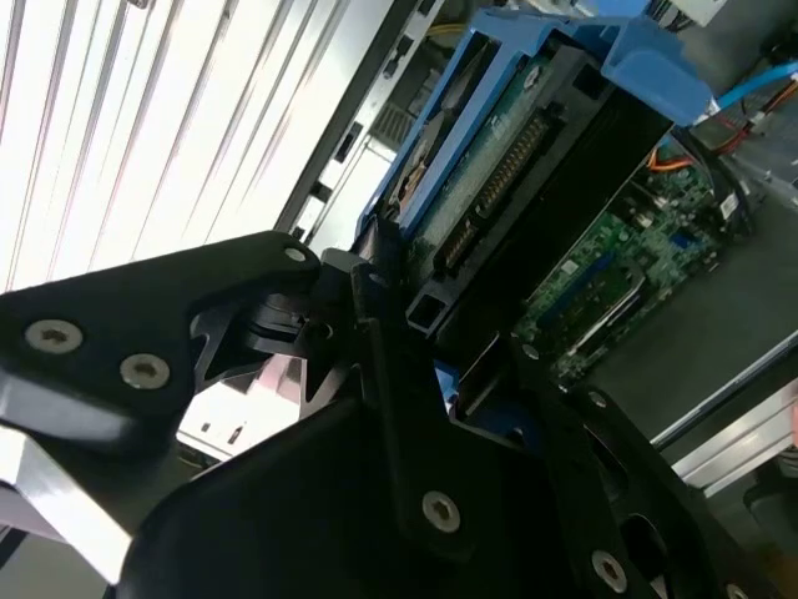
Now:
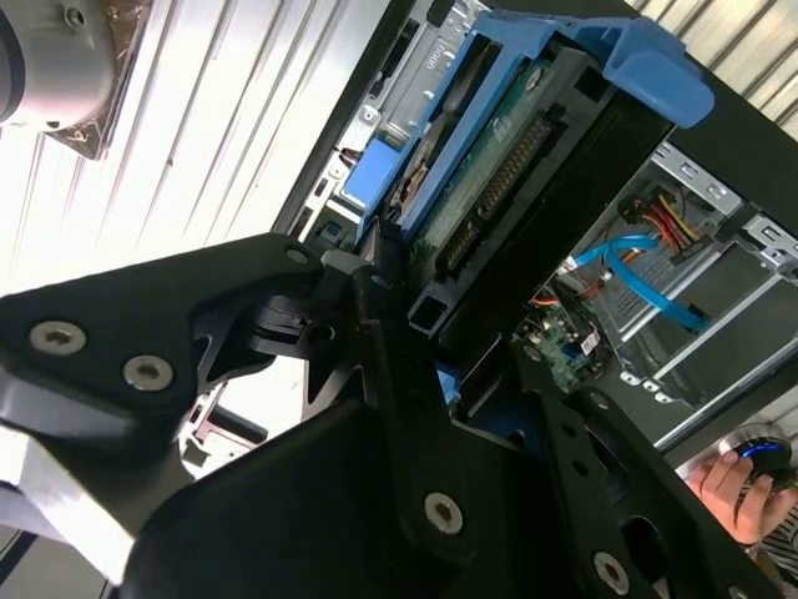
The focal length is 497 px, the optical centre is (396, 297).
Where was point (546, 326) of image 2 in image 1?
[662, 202]
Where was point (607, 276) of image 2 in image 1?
[760, 116]
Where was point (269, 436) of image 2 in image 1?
hidden
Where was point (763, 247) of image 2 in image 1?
out of view
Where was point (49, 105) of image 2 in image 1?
out of view
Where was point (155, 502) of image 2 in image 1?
on the gripper
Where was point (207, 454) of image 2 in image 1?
hidden
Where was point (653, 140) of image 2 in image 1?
on the gripper
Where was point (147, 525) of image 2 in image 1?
on the gripper
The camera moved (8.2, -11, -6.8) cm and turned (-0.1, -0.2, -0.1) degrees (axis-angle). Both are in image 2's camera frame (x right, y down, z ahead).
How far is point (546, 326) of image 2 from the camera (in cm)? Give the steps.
Same point in image 1: (662, 202)
Lens distortion: small
Corrected for the turn = (662, 202) rotated by (0.1, 0.2, 0.1) degrees = (664, 201)
Shift in y = 201 - 326 = -125 px
Pixels from centre = 201 - 297 = -96 px
Depth = (focal length × move down - pixels from centre × move ahead) / shift = (497 × (-11) - (-96) × (-6.8)) / (-125) = (-5467 - 652.8) / (-125) = -6119.8 / (-125) = 49.0 cm
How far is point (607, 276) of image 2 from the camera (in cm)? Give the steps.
Same point in image 1: (760, 116)
Lens distortion: small
Corrected for the turn = (760, 116) rotated by (0.1, 0.2, 0.1) degrees = (763, 115)
Shift in y = 115 - 276 = -161 px
Pixels from centre = 115 - 297 = -182 px
Depth = (focal length × move down - pixels from centre × move ahead) / shift = (497 × (-11) - (-182) × (-6.8)) / (-161) = (-5467 - 1237.6) / (-161) = -6704.6 / (-161) = 41.6 cm
